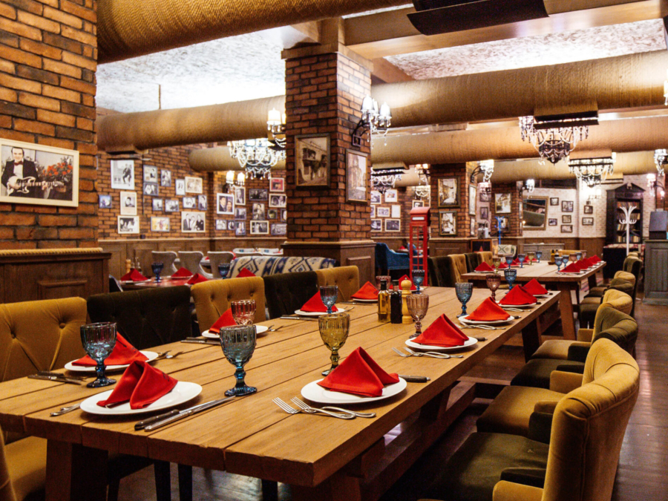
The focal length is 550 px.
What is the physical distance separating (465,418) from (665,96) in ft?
11.9

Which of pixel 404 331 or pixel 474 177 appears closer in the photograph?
pixel 404 331

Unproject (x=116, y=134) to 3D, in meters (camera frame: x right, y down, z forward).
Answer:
(-3.39, -1.81, 8.64)

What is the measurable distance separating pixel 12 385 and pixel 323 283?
7.26 feet

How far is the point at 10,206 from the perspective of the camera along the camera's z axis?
3.10m

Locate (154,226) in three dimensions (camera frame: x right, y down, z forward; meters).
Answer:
(-3.64, -0.48, 11.17)

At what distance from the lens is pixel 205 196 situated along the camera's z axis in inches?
494

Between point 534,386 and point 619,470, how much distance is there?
0.62m

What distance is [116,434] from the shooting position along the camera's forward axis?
3.73 feet

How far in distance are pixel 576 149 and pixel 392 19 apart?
4.85m

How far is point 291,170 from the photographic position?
18.7 feet

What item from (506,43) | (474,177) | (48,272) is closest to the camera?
(48,272)

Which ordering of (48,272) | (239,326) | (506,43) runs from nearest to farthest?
(239,326)
(48,272)
(506,43)

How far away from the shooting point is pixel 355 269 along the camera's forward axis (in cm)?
406

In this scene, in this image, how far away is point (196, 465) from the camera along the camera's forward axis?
108 cm

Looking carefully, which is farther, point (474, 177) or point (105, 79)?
point (474, 177)

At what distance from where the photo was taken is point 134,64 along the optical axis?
7252 millimetres

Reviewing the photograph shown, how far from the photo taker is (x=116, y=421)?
3.94ft

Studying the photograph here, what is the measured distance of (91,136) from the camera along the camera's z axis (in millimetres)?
3582

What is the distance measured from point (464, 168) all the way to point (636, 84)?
485cm

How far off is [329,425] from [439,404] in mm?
1423

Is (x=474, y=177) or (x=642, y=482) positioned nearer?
(x=642, y=482)

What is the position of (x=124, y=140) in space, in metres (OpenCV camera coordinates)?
(-3.26, -1.71, 8.60)
